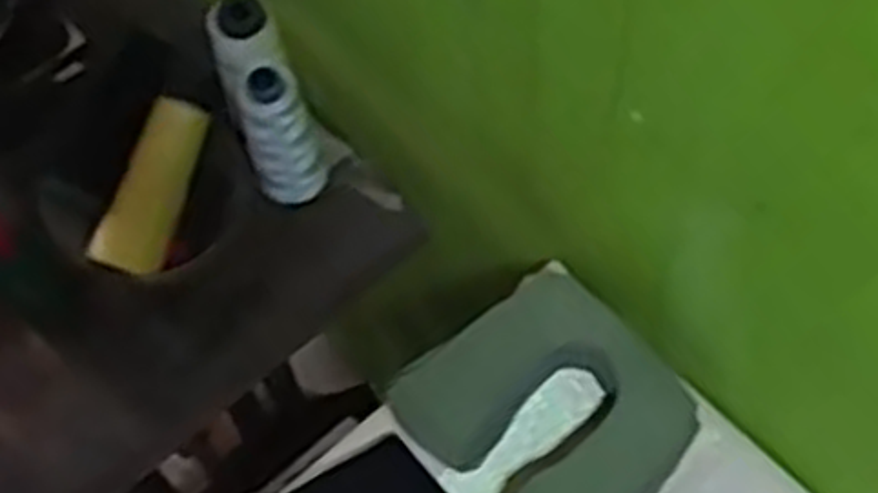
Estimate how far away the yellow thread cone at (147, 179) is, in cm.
77.2
